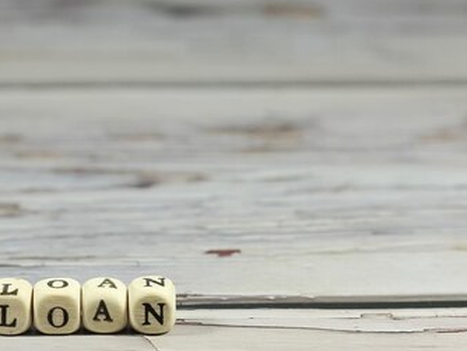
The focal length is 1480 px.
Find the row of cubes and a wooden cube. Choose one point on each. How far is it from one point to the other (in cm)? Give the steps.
Row of cubes: at (80, 305), depth ≈ 31.3 cm
Wooden cube: at (9, 305), depth ≈ 31.1 cm
Difference across the image ≈ 1.5 cm
Depth difference = 31.3 − 31.1 = 0.2 cm
Total distance = √(difference across the image² + depth difference²) = √(1.5² + 0.2²) = 1.5 cm
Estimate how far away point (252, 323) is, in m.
0.322
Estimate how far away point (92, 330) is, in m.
0.315
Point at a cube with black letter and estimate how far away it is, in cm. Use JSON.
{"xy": [151, 305], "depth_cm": 31.2}
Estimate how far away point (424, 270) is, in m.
0.355
